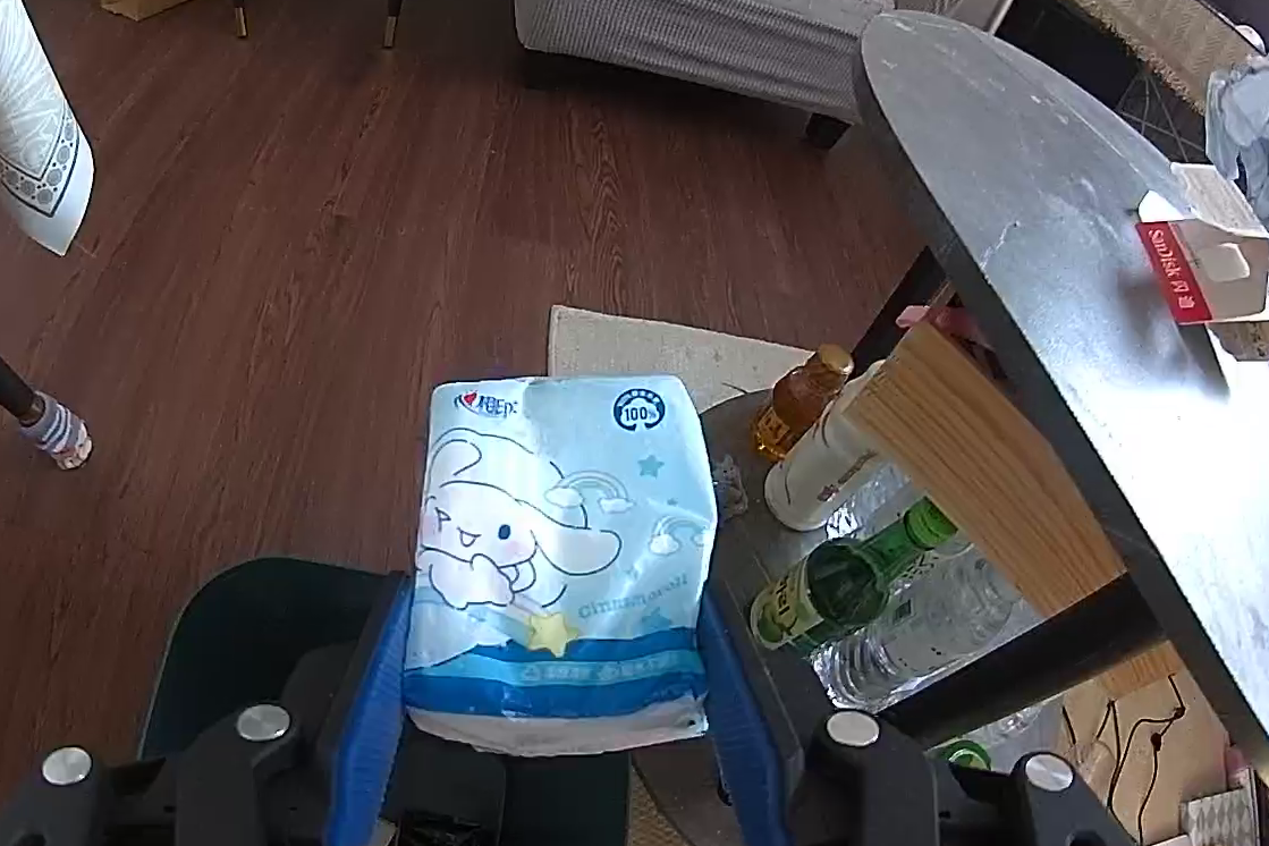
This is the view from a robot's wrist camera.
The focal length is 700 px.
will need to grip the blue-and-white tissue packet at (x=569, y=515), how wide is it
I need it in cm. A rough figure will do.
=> 5cm
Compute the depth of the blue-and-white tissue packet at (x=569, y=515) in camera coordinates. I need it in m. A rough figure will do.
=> 0.13m
